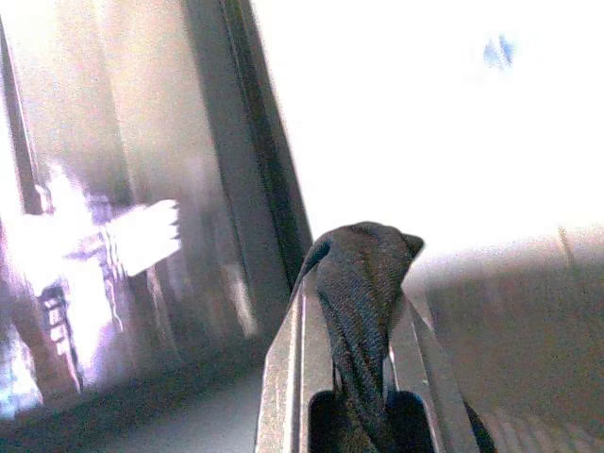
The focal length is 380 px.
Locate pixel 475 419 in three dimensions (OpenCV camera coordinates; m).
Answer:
(0.030, 0.034, 0.065)

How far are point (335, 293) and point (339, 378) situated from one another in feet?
0.057

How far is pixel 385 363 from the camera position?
0.240ft

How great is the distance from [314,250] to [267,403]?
0.142 ft

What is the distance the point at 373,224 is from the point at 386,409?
0.167 ft

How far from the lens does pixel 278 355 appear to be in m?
0.075

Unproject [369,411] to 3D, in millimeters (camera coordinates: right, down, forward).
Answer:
(12, 35, 70)

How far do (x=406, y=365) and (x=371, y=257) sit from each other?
0.091ft

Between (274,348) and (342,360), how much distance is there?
1.4 centimetres

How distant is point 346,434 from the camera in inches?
2.67

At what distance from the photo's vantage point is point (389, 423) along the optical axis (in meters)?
0.070

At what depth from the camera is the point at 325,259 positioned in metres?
0.094

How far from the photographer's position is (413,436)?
0.224ft

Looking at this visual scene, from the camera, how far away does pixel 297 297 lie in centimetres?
8.7

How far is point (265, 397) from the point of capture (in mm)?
68

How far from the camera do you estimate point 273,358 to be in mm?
75

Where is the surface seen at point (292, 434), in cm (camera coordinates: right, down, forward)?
(-0.2, 3.5, 6.3)
